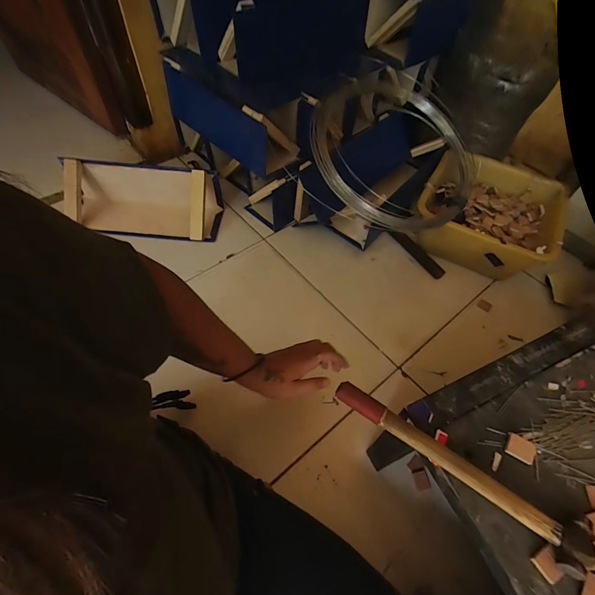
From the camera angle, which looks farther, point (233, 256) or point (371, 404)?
point (233, 256)

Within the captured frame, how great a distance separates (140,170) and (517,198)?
829mm

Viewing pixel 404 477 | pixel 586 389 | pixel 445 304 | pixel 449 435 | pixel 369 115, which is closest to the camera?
pixel 449 435

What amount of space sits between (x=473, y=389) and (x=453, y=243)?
1.402 ft

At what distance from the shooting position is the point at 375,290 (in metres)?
0.686

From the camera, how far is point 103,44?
0.697 meters

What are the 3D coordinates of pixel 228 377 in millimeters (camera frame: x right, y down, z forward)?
(-86, 100, 422)

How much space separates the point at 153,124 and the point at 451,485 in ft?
3.044

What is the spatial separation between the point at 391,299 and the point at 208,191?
1.546ft

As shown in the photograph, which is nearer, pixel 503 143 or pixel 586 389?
pixel 586 389

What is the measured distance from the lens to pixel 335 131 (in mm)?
765

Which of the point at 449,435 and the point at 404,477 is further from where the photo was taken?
the point at 404,477

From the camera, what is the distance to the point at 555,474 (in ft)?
1.070

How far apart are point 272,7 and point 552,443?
2.674ft

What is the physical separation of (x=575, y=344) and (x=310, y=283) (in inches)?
17.14

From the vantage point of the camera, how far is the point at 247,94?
0.747 m

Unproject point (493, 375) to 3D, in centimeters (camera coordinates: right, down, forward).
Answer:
(22.2, 8.8, 38.4)

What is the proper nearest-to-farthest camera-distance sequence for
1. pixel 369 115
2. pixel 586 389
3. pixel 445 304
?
pixel 586 389, pixel 445 304, pixel 369 115

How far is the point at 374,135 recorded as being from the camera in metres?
0.781

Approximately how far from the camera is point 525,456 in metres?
0.330

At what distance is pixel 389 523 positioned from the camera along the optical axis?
1.539 feet

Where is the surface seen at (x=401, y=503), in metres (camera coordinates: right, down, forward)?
(0.149, 0.294, 0.483)

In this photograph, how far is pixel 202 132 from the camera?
766 mm
